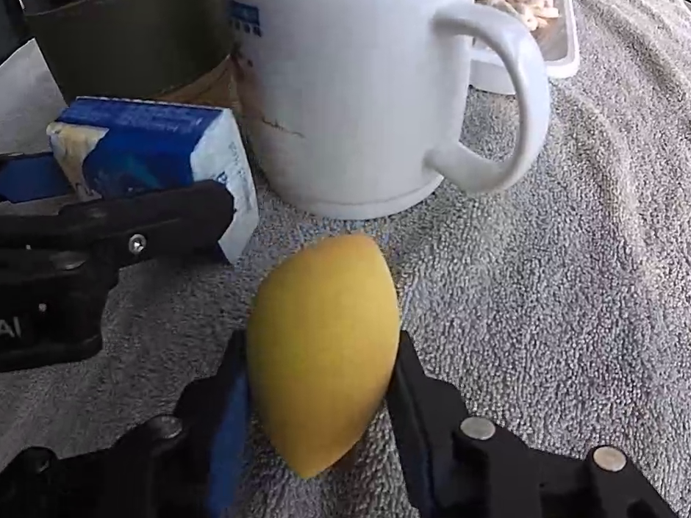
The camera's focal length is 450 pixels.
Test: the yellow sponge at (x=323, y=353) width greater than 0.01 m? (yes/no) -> yes
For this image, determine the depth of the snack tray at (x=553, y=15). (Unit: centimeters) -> 22.4 cm
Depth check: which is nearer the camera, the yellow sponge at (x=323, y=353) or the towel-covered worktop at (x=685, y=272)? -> the yellow sponge
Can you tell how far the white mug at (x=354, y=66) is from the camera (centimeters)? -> 12.2 cm
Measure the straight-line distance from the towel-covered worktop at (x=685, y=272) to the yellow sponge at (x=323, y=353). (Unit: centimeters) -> 15.6 cm
